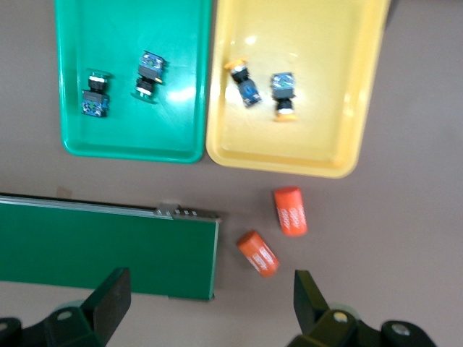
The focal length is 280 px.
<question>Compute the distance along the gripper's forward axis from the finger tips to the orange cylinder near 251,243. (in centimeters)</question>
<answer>34.6 cm</answer>
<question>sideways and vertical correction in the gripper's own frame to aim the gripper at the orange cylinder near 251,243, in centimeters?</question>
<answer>4.8 cm right, 11.0 cm down</answer>
